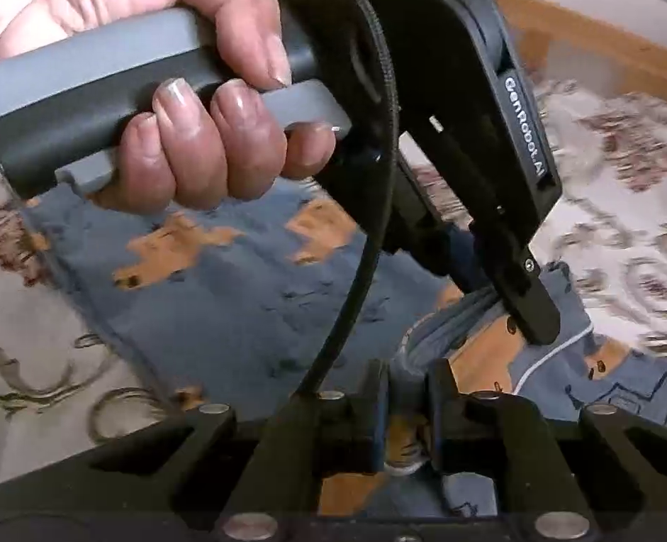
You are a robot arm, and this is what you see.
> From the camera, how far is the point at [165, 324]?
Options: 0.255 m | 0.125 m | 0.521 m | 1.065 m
0.255 m
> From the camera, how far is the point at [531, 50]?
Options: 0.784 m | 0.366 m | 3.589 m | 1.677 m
0.784 m
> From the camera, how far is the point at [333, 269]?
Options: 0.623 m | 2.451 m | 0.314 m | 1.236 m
0.314 m
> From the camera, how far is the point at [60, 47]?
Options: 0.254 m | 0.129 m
0.129 m
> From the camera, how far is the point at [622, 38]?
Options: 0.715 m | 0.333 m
0.715 m
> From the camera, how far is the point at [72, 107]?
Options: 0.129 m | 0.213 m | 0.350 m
0.129 m
